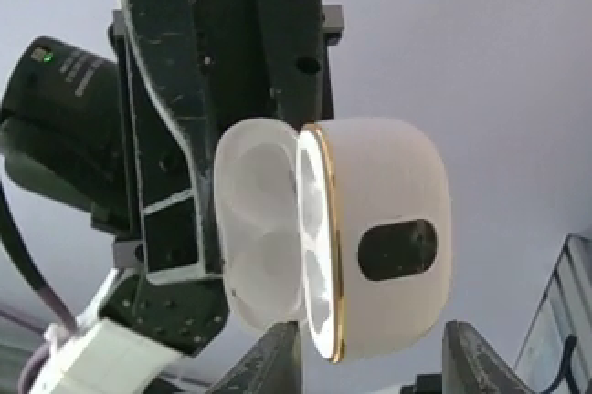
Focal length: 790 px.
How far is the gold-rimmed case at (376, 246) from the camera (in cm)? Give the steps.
True size ≈ 4.0 cm
Edge pixels: (369, 119), (383, 352)
Size in pixels = sqrt((383 - 369)^2 + (352 - 119)^2) = 233 px
Distance from the camera = focal length * true size / size in pixels = 790 * 4.0 / 233 = 13.6 cm
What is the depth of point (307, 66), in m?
0.258
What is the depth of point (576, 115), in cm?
75.4
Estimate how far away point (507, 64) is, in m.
0.735
